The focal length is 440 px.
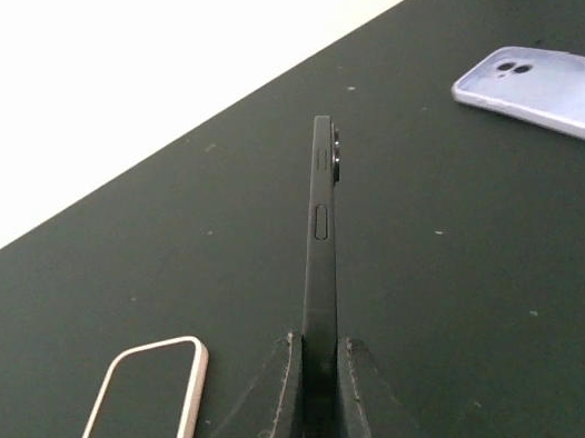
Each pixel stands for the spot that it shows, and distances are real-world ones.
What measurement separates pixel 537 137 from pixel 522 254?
0.366 feet

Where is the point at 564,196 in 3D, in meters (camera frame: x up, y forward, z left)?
(0.015, 0.270, -0.175)

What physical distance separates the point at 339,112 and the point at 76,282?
1.038ft

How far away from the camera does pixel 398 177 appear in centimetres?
34.9

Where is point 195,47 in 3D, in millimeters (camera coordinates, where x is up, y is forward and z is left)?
(211, 538, 119)

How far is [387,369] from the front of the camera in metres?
0.242

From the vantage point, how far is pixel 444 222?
0.973ft

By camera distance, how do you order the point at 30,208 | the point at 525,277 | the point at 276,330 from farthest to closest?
1. the point at 30,208
2. the point at 276,330
3. the point at 525,277

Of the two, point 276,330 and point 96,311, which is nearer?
point 276,330

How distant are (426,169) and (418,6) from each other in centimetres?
34.1

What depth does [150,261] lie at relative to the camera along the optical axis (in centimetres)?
41.2

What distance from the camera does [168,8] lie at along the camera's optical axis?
506 mm

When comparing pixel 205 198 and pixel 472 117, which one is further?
pixel 205 198

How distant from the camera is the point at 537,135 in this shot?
317 millimetres

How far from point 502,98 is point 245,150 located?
0.264 metres

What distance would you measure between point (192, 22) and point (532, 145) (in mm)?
406

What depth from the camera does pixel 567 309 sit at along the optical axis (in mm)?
221

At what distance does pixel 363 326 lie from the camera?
268 mm

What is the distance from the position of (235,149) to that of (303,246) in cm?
20.0

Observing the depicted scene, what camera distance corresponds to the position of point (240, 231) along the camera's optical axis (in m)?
0.386

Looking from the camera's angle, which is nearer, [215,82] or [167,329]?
[167,329]

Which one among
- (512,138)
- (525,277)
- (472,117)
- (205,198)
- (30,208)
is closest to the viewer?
(525,277)

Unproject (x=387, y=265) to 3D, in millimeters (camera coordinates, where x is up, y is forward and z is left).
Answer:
(-31, 293, -64)
